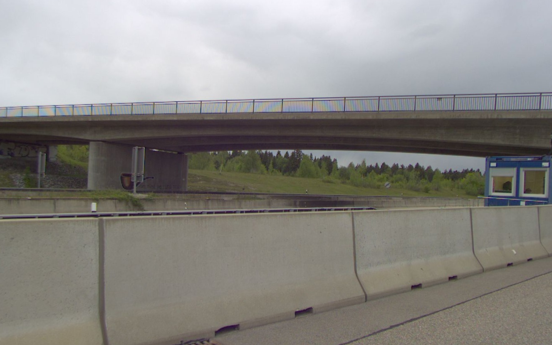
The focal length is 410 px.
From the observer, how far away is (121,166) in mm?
43649

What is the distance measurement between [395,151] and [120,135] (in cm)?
2841

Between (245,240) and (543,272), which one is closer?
(245,240)

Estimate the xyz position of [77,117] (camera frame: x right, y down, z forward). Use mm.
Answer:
(-20370, -5473, 40363)

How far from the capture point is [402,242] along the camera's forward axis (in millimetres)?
6540

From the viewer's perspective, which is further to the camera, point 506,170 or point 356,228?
point 506,170

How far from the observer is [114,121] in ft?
131

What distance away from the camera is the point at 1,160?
5195cm

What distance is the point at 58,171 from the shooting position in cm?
5494

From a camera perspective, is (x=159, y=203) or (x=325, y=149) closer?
(x=159, y=203)

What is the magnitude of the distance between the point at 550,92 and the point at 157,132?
103 feet

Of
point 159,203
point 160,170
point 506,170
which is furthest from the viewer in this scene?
point 160,170

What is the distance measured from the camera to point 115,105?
39061mm

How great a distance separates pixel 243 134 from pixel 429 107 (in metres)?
15.5

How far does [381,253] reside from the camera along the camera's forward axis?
6.16 m

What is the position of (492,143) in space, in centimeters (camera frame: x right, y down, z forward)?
(1571, -200, 3208)

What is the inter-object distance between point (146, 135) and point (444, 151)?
29.4m

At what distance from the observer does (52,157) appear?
58823 mm

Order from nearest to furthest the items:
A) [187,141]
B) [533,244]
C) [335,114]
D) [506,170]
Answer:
[533,244]
[506,170]
[335,114]
[187,141]

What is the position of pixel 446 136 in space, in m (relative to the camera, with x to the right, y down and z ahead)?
(12.68, -2.54, 32.49)

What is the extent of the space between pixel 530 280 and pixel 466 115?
82.6 feet

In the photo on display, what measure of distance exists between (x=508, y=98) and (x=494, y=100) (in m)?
0.86

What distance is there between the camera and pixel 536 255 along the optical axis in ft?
32.4
